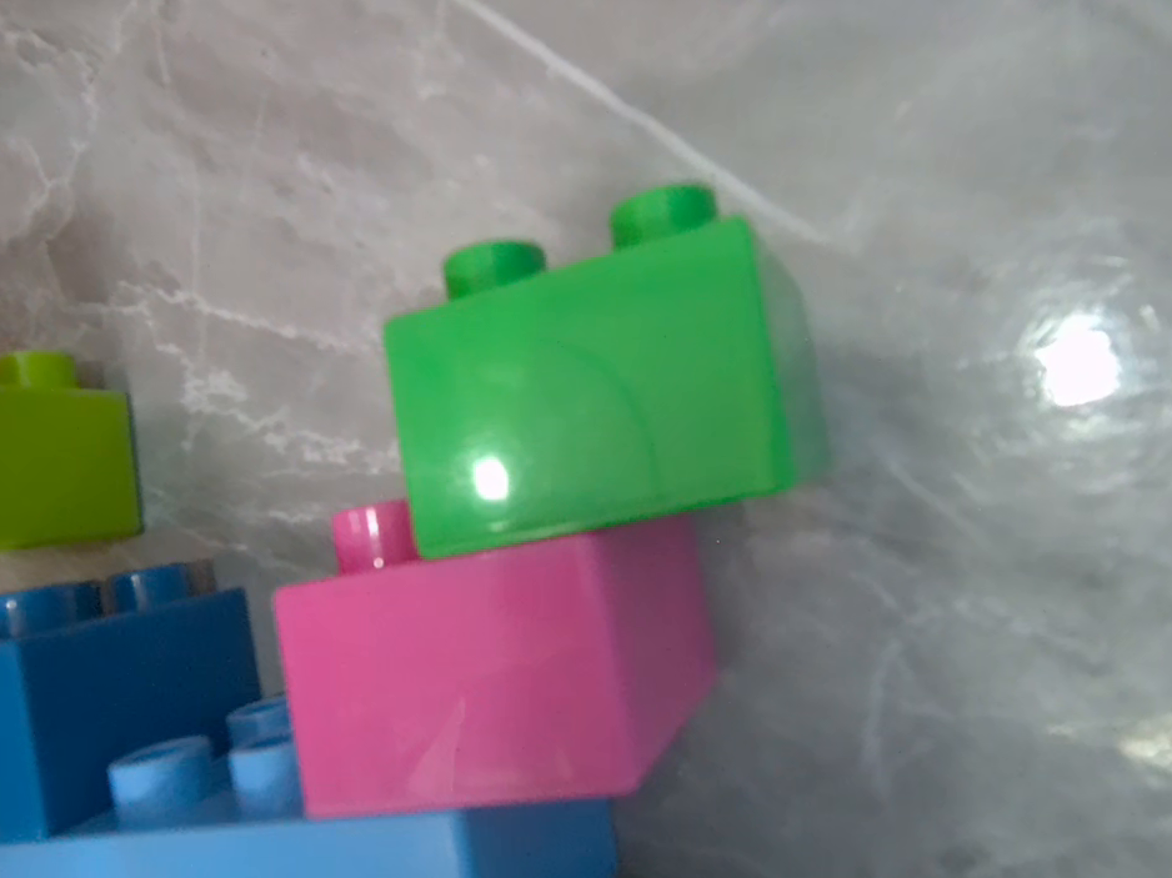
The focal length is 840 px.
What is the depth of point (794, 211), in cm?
9.1
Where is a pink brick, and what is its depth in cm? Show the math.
Pixel: (501, 677)
Edge pixels: (488, 551), (507, 803)
Apparent size = √((507 - 488)² + (803 - 551)²) = 253 px
Actual size ≈ 1.9 cm
Depth = focal length × actual size / apparent size = 840 × 1.9 / 253 = 6.3 cm
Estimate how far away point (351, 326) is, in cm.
10.9
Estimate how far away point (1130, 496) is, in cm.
8.2
